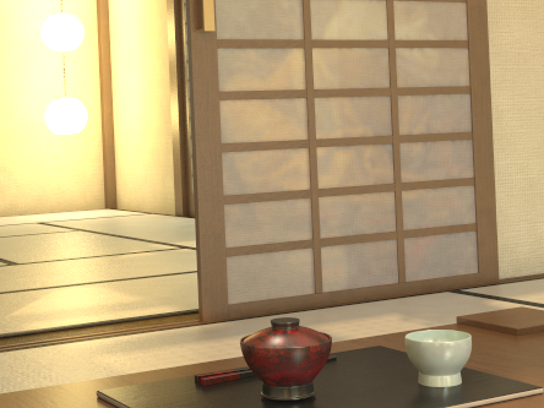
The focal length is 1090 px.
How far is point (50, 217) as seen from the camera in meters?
9.03

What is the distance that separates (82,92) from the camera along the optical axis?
32.1 feet

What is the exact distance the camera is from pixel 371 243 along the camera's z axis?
408 cm

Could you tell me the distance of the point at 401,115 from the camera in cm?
413

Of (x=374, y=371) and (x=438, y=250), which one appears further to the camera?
(x=438, y=250)

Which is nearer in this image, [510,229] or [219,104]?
[219,104]

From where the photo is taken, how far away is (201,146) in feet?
12.1

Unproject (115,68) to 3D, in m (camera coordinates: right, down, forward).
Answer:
(-1.41, -1.23, 9.73)

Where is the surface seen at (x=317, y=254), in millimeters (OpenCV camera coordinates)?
(165, 179, 3953)

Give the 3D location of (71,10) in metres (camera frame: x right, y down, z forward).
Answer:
(-1.81, -1.75, 9.69)

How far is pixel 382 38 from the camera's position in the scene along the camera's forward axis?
4.08 meters

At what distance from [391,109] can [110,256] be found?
2.29 metres

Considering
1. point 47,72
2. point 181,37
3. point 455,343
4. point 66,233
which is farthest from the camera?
point 47,72

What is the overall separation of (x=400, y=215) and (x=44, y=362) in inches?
61.4

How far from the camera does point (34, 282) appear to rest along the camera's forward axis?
492cm

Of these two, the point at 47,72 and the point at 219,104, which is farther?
the point at 47,72

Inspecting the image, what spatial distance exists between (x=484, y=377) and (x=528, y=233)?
11.3 ft

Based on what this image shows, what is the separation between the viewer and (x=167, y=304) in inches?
163

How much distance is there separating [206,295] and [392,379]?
2.50 m

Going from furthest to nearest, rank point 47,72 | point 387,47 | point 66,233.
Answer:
point 47,72, point 66,233, point 387,47

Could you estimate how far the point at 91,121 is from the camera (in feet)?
32.3

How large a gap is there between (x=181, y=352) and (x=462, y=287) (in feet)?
4.80

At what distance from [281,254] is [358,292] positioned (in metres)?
0.36
